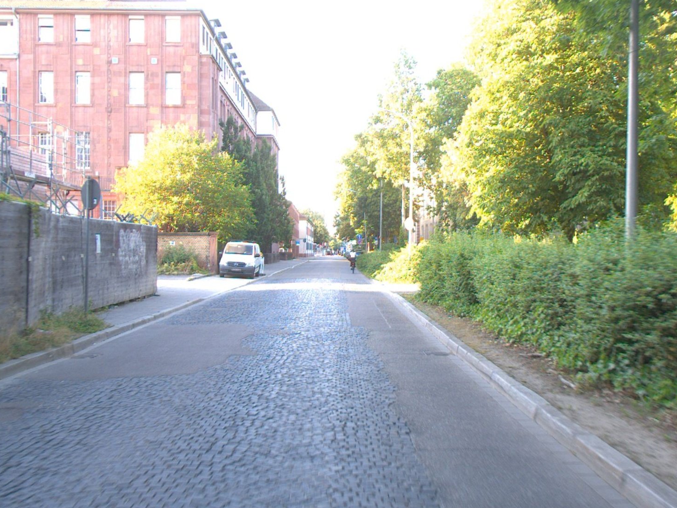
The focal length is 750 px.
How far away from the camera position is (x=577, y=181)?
23799mm

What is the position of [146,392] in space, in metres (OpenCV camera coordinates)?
(-2.22, 1.53, 8.74)

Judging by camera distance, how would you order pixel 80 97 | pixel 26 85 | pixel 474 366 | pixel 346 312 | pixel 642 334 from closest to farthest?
1. pixel 642 334
2. pixel 474 366
3. pixel 346 312
4. pixel 26 85
5. pixel 80 97

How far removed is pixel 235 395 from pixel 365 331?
7603mm

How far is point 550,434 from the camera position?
680 centimetres

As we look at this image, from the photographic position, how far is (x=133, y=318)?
18285mm

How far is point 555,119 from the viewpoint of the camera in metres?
23.6

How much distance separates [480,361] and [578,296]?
5.68ft

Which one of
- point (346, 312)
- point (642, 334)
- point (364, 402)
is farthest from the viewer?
point (346, 312)

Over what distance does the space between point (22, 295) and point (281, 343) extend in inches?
170

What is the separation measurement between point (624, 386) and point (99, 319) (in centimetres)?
1338

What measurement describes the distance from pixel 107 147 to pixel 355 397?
49.8m

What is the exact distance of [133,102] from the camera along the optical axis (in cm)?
5523

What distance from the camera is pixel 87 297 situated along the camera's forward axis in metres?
17.2

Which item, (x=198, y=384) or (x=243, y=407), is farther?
(x=198, y=384)

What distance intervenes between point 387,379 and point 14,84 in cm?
5262

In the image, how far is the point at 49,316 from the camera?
556 inches

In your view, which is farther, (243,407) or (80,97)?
(80,97)

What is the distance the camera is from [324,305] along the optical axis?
74.9 ft

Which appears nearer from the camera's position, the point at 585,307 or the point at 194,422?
the point at 194,422

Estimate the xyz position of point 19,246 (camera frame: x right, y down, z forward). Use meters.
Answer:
(-4.96, -0.11, 11.73)

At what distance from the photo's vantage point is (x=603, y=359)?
8490mm

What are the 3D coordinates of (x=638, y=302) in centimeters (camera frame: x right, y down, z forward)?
(303, 46, 751)
